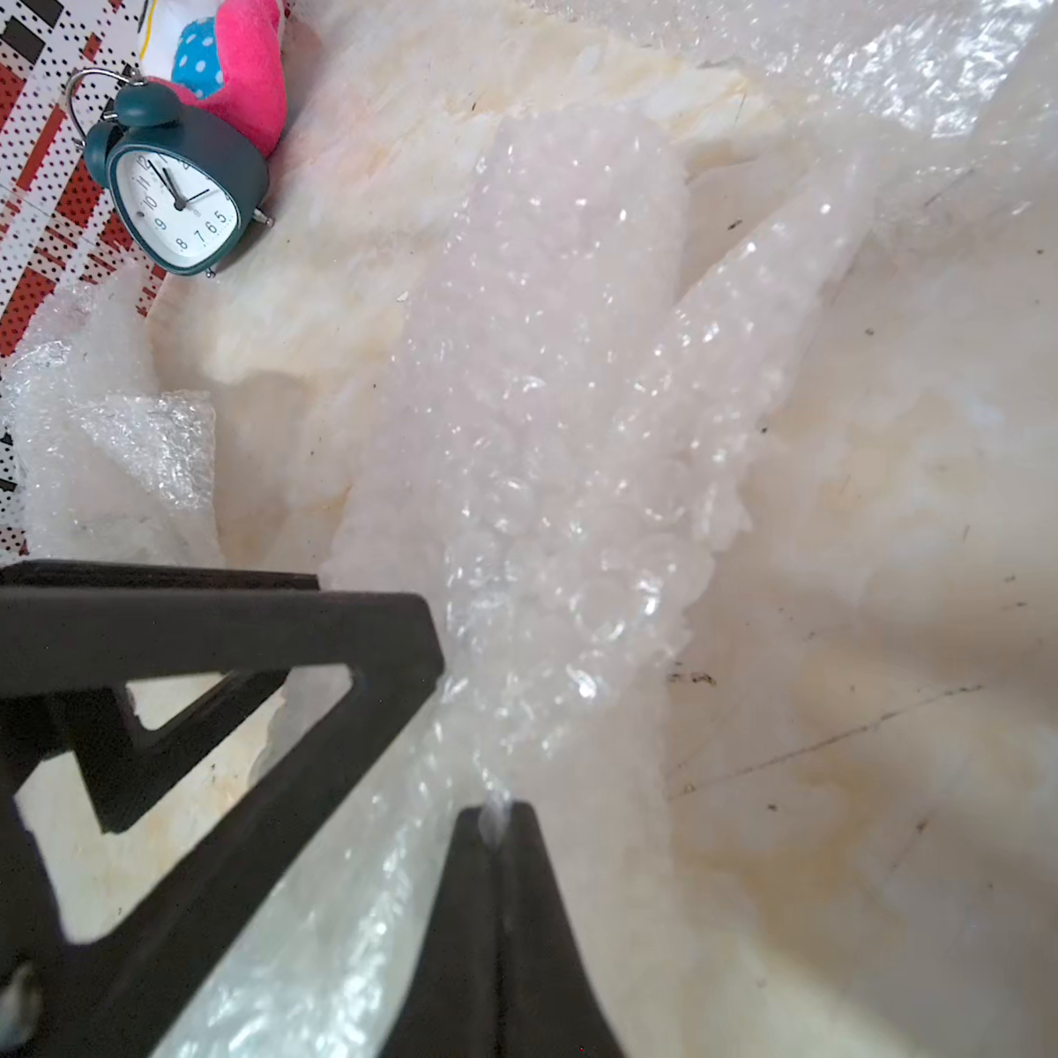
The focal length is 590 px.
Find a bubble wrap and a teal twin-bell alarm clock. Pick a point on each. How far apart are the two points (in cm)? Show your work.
Bubble wrap: at (111, 443), depth ≈ 29.6 cm
Teal twin-bell alarm clock: at (182, 170), depth ≈ 36.4 cm
Gap across the image ≈ 16.5 cm
Depth gap = 36.4 − 29.6 = 6.8 cm
Straight-line distance = √(gap across the image² + depth gap²) = √(16.5² + 6.8²) = 17.8 cm
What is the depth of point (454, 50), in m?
0.332
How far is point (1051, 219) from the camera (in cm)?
14.0
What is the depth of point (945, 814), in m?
0.120
